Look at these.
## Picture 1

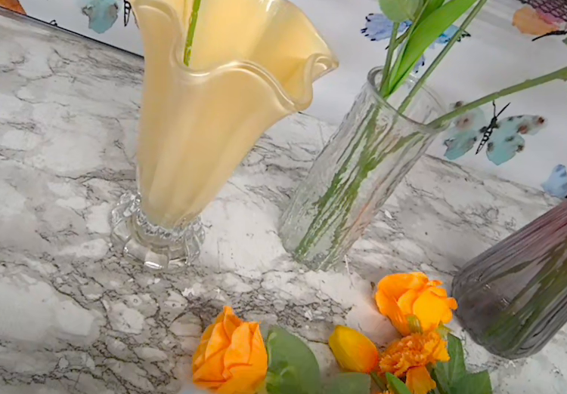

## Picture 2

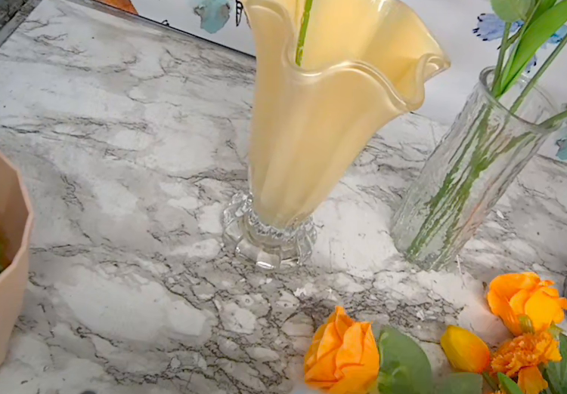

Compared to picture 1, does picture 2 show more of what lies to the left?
yes

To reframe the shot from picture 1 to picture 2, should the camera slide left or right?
left

